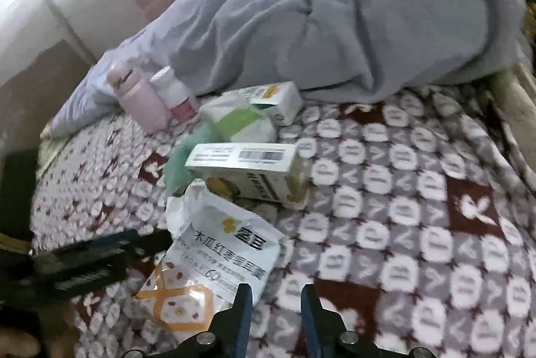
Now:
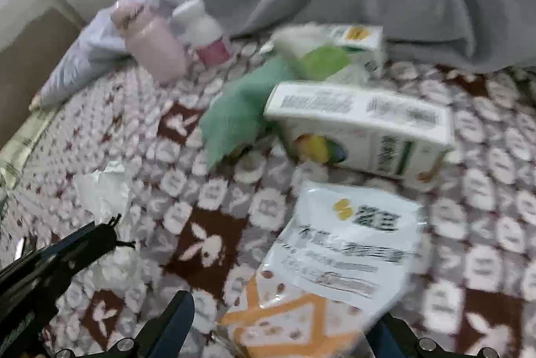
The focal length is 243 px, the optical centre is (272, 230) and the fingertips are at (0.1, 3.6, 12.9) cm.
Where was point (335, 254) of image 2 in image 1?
[218, 256]
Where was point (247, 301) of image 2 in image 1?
[156, 283]
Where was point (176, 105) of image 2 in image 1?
[154, 154]
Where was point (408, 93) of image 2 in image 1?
[306, 134]
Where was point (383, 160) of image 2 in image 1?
[261, 190]
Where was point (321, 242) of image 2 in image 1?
[208, 245]
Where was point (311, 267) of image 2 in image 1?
[201, 263]
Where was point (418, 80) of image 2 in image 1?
[317, 121]
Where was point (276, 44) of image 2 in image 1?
[202, 115]
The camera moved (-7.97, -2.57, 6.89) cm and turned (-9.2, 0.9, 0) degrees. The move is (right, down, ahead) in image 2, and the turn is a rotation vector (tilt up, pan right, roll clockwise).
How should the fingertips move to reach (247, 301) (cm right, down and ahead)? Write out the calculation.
Match in image 1: (156, 283)
Lens distortion: too large to triangulate
Depth ≈ 11.8 cm
Right of the camera ≈ -1.2 cm
Down from the camera ≈ 3.6 cm
From the fingertips = (right, down, depth) - fingertips = (-1.2, 3.6, 11.8) - (0.1, 3.6, 12.9) = (-1.3, 0.0, -1.1) cm
Between the fingers? yes
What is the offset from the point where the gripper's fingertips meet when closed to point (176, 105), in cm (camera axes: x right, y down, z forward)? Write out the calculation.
Match in image 1: (154, 154)
Lens distortion: too large to triangulate
Depth ≈ 24.3 cm
Right of the camera ≈ -11.3 cm
Down from the camera ≈ -14.7 cm
From the fingertips = (right, down, depth) - fingertips = (-11.3, -14.7, 24.3) - (0.1, 3.6, 12.9) = (-11.4, -18.3, 11.4) cm
Between the fingers? no
